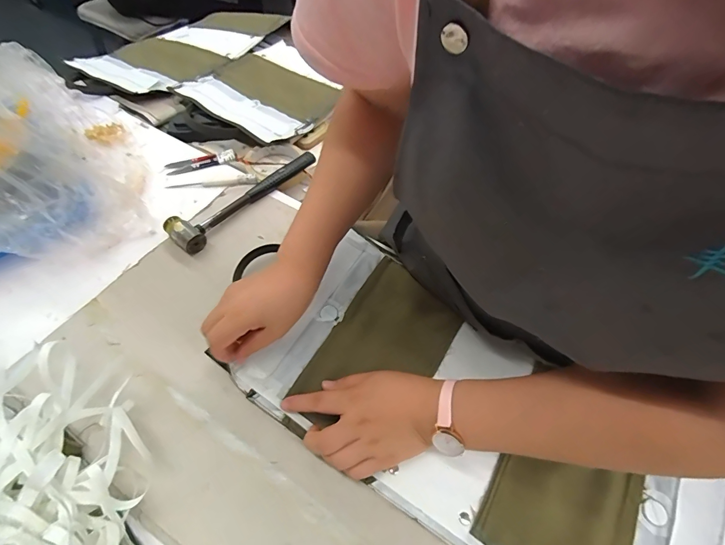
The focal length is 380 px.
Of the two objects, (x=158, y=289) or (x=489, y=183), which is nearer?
(x=489, y=183)

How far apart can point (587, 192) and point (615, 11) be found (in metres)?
0.07

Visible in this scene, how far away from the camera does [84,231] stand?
0.46m

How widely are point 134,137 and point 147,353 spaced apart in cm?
37.7

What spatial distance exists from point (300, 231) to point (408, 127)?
0.17 meters

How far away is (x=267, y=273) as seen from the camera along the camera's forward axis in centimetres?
37.0

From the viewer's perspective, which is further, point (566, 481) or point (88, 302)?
point (88, 302)

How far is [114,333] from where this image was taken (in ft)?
1.37

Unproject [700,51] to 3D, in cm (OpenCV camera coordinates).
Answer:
(13.3, -8.7, 15.3)

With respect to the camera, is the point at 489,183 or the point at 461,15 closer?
the point at 461,15

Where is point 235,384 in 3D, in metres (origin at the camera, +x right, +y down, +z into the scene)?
(-0.135, 0.119, 0.397)

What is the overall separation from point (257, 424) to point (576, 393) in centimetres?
28.5

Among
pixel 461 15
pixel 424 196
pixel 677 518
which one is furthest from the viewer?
pixel 677 518

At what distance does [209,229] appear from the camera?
1.633 feet

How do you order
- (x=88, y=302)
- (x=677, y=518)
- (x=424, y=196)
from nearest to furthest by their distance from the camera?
1. (x=424, y=196)
2. (x=677, y=518)
3. (x=88, y=302)

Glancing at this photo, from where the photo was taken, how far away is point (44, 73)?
2.012ft

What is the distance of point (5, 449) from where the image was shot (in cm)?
27.6

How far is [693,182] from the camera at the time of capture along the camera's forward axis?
0.494ft

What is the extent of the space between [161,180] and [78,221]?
12.5 centimetres

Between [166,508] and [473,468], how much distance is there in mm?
283

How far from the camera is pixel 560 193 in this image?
19.6 centimetres

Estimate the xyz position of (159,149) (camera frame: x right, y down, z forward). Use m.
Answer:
(-0.317, -0.192, 0.587)

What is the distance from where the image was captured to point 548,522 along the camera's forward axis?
0.34m
